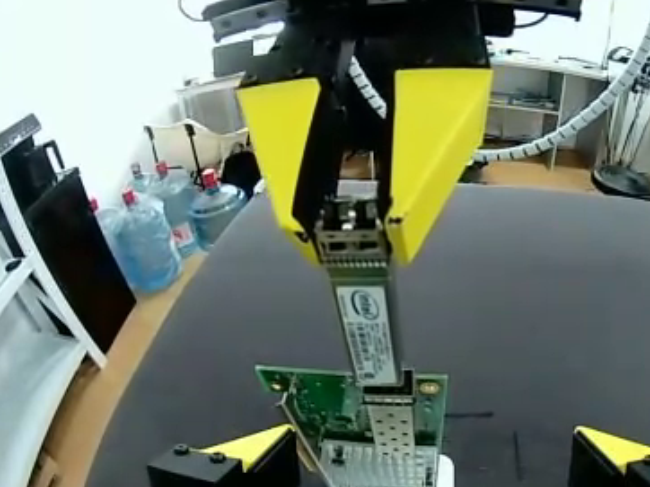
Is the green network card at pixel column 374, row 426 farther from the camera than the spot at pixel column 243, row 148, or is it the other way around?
spot at pixel column 243, row 148
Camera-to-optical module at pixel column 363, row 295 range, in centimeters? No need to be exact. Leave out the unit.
10
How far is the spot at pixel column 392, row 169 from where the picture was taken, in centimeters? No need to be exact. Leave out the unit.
9
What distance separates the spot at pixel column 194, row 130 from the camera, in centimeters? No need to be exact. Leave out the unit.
181
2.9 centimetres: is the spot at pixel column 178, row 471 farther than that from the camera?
yes
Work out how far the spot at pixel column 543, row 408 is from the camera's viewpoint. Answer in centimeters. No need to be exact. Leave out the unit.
23
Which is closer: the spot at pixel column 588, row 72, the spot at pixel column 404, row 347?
spot at pixel column 404, row 347
